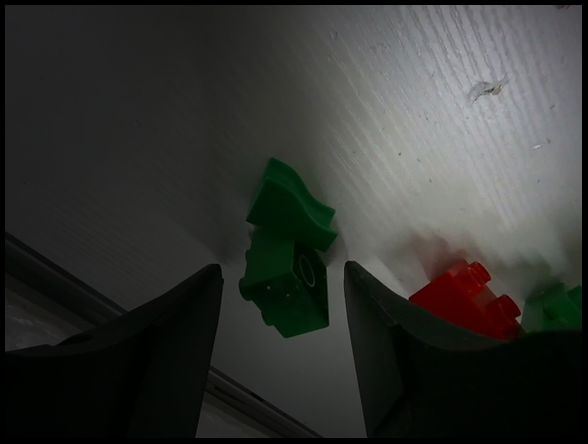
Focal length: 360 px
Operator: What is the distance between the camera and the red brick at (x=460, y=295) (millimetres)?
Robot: Relative to the camera, the red brick at (x=460, y=295) sits at a depth of 126 millimetres.
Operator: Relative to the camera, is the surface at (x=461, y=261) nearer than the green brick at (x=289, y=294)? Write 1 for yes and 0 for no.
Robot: 0
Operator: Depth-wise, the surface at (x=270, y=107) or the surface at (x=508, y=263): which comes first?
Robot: Of the surface at (x=270, y=107) and the surface at (x=508, y=263), the shallower in depth is the surface at (x=270, y=107).
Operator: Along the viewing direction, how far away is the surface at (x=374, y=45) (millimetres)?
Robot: From the lens, the surface at (x=374, y=45) is about 104 millimetres away.
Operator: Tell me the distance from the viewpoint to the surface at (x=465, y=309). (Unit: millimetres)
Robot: From the lens, the surface at (x=465, y=309) is about 125 millimetres away.
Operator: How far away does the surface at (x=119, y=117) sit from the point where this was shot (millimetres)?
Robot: The surface at (x=119, y=117) appears at a camera distance of 120 millimetres.
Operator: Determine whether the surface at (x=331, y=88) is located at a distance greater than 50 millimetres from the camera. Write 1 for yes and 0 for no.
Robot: 1
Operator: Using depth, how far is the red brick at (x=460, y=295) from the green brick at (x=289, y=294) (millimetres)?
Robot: The distance separating the red brick at (x=460, y=295) and the green brick at (x=289, y=294) is roughly 61 millimetres.
